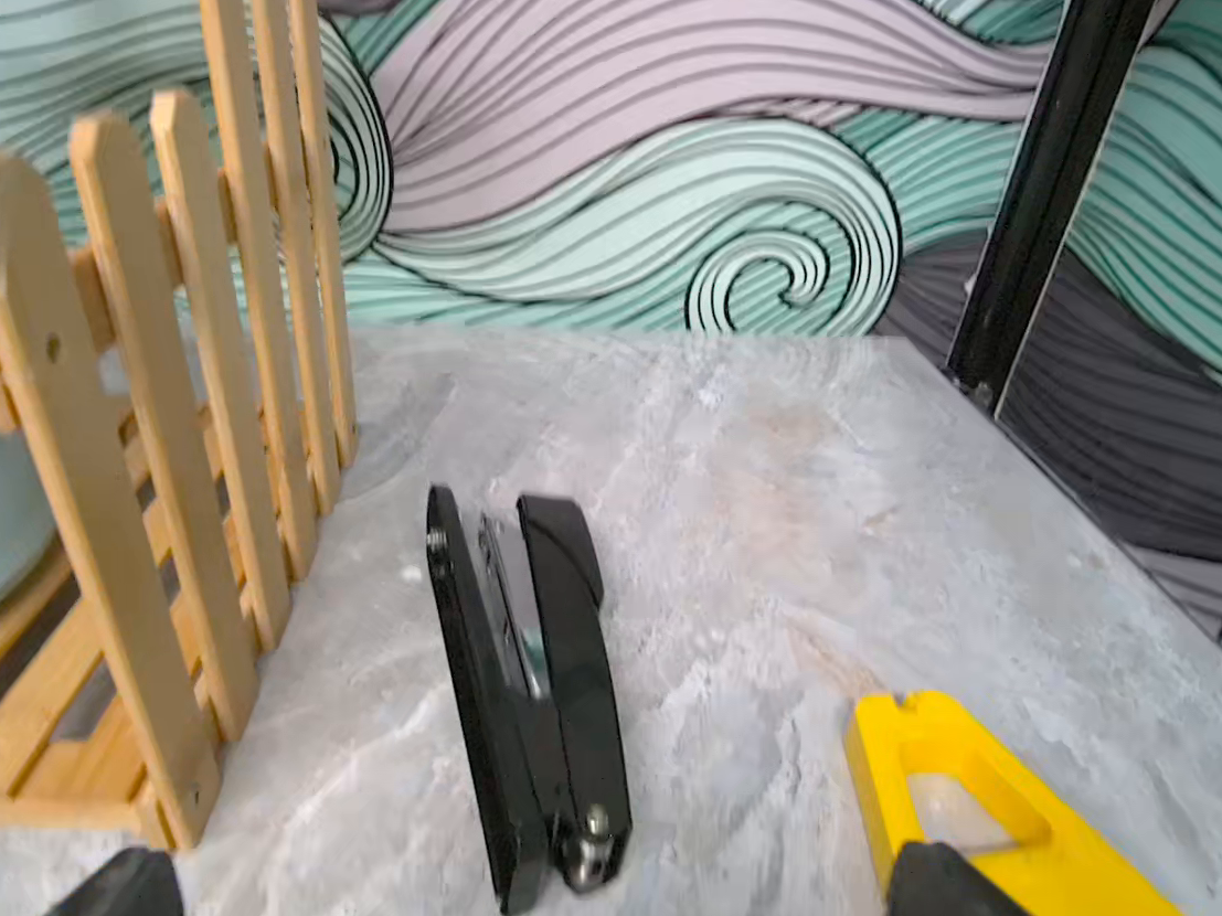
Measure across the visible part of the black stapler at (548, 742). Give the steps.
Real size ≈ 12.6 cm
Endpoints: (503, 517), (579, 892)
Apparent size = √((579 - 503)² + (892 - 517)²) = 383 px
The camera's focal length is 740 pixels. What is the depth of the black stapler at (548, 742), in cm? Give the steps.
Depth = focal length · real size / apparent size = 740 · 12.6 / 383 = 24.3 cm
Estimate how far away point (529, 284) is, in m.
0.53
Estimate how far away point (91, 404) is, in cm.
15.1
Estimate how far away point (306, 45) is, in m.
0.28
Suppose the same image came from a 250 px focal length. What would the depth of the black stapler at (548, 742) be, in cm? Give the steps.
Depth = focal length · real size / apparent size = 250 · 12.6 / 383 = 8.2 cm
